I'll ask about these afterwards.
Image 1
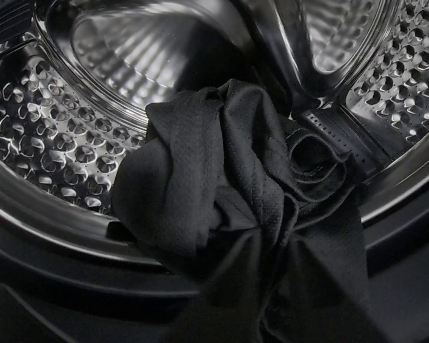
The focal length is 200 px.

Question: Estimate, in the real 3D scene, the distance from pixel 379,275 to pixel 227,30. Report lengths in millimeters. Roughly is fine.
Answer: 258 millimeters

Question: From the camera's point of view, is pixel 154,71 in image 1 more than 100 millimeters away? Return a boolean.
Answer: true

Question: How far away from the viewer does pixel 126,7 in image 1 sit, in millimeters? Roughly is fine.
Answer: 183 millimeters

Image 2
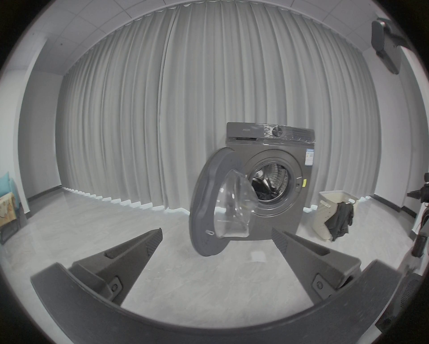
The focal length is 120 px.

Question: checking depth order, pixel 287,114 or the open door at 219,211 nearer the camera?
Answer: the open door at 219,211

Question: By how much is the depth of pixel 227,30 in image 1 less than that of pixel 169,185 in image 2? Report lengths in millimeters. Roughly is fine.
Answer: 983 millimeters

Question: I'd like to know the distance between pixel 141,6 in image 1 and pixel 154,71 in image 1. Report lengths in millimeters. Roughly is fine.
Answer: 88 millimeters

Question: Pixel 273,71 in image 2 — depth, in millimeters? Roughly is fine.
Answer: 882 millimeters

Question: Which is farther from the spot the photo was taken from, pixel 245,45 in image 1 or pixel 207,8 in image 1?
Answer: pixel 245,45 in image 1

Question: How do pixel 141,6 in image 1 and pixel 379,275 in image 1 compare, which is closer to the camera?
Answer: pixel 379,275 in image 1

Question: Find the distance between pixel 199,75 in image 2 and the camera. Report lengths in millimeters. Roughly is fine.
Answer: 901 millimeters

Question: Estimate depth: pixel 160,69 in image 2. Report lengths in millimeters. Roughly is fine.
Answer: 911 millimeters

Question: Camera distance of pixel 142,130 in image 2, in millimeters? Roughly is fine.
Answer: 1087 millimeters

